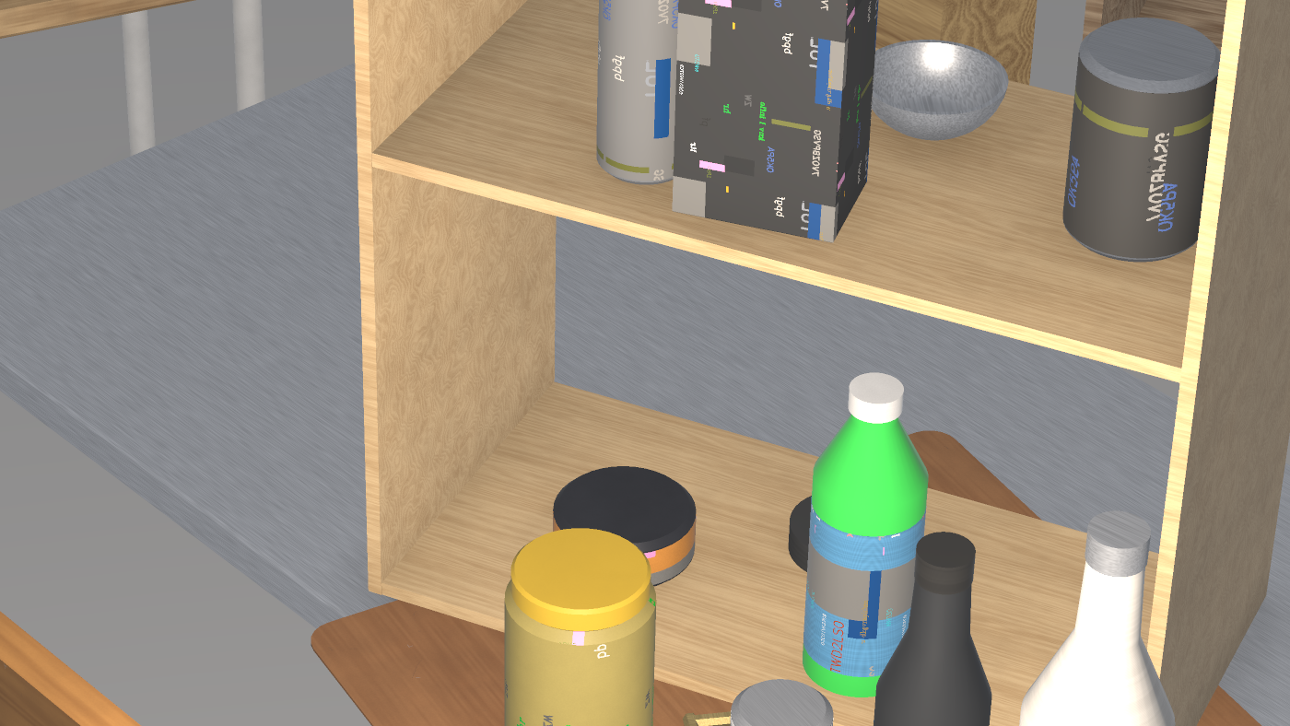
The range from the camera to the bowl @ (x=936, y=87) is 2.12 metres.
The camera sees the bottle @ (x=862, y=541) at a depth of 2.09 metres.
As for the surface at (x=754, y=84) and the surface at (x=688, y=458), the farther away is the surface at (x=688, y=458).
